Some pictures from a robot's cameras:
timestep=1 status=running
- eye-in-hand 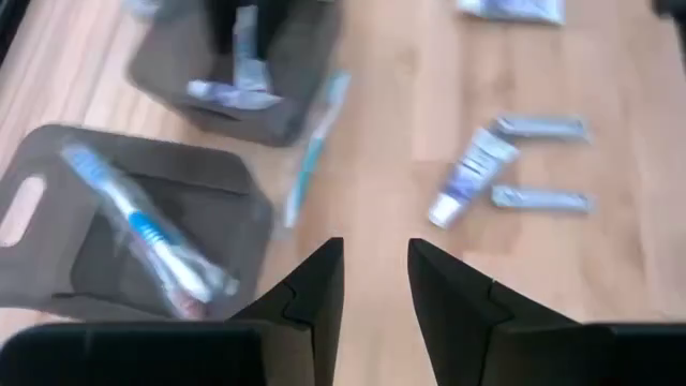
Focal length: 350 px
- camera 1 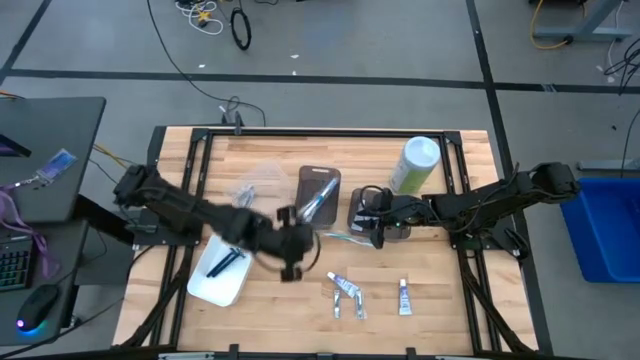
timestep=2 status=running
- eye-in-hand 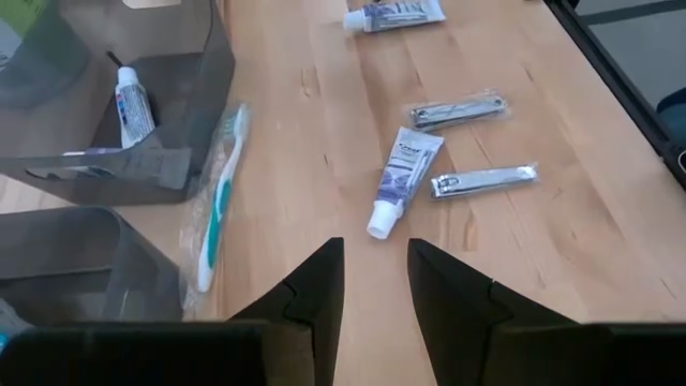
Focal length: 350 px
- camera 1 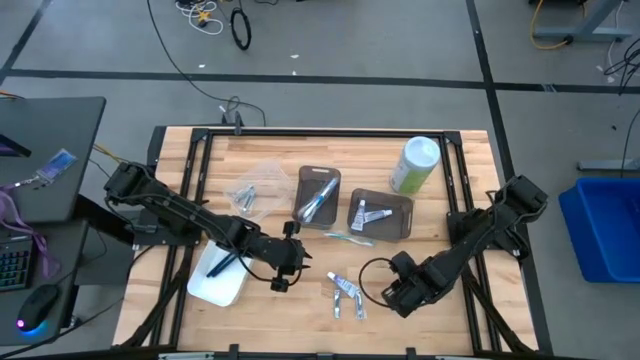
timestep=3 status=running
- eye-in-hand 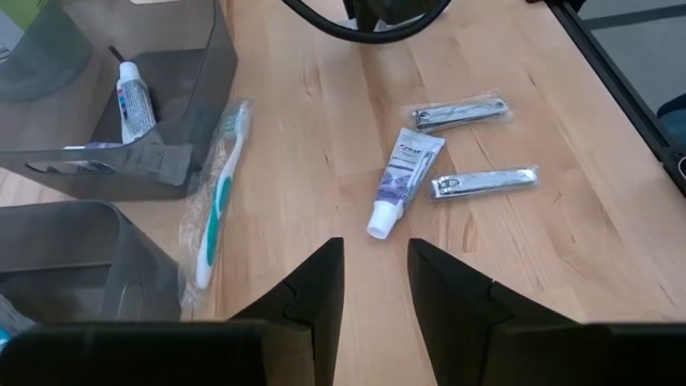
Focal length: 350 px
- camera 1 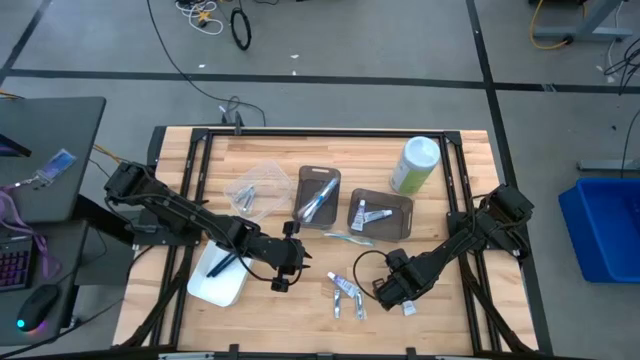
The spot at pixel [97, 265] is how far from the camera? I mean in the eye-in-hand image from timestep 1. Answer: approximately 12.3 inches
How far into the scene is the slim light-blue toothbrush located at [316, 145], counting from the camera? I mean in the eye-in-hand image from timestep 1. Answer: approximately 12.8 inches
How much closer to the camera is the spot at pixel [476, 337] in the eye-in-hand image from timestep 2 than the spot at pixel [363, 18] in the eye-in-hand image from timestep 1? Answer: 12.0 inches
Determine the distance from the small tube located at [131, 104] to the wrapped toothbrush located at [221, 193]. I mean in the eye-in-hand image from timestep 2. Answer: approximately 5.0 inches
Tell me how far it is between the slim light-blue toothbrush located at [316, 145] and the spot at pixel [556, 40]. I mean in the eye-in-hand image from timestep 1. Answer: approximately 10.1 inches
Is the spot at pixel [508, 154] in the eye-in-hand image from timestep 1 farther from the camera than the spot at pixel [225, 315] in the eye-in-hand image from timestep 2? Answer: yes
